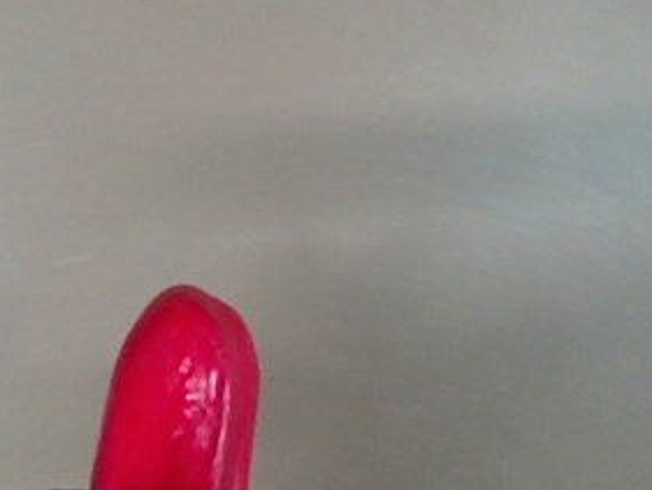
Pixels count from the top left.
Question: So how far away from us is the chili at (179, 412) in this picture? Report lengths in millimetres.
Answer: Approx. 151mm.

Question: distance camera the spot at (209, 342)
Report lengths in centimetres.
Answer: Approx. 15.6cm.

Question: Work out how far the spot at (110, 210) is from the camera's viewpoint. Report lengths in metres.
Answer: Approx. 0.298m.

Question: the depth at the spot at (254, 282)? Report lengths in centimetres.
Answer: Approx. 31.0cm.

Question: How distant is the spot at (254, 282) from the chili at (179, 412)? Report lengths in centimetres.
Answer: Approx. 15.9cm.

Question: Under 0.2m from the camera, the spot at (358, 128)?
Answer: No.

